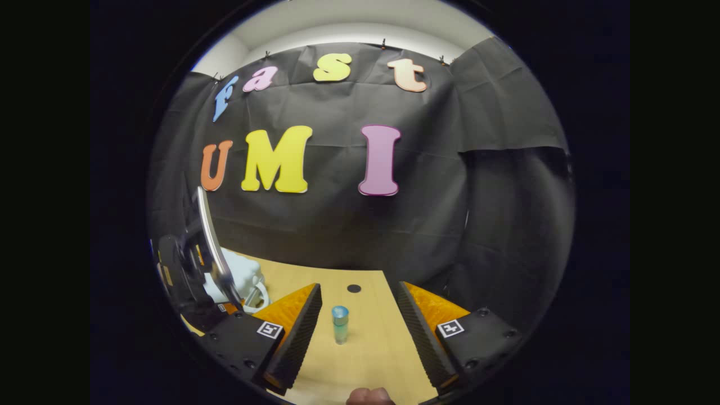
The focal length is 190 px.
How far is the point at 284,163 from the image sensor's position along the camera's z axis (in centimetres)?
75.4

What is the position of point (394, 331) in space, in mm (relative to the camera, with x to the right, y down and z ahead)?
(115, 382, 454)

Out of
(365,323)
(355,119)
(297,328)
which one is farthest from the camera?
(355,119)

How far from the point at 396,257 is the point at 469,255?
0.383 meters

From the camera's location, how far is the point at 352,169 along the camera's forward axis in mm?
747

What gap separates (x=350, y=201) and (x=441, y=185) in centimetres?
43.2

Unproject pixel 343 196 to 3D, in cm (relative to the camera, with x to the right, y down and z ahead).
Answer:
(-5.2, -11.3, 77.5)

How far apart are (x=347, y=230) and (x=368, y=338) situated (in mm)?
514

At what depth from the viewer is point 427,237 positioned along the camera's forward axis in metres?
0.824

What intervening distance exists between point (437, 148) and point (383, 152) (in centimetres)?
27.1

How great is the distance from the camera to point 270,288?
63.8 cm

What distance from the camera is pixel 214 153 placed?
759 millimetres

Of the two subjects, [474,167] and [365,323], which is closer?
[365,323]

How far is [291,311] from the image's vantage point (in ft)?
0.320

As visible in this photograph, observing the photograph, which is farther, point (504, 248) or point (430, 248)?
point (430, 248)

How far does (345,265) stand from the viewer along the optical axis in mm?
855

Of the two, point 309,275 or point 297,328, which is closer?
point 297,328

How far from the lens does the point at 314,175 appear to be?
2.502 feet

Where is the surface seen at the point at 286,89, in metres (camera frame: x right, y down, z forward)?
(-0.362, -0.769, 0.679)

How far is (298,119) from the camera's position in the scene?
0.712 meters

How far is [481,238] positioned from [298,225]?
0.853 m

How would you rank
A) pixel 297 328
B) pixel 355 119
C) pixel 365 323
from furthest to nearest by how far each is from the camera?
pixel 355 119, pixel 365 323, pixel 297 328

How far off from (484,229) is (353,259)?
25.07 inches
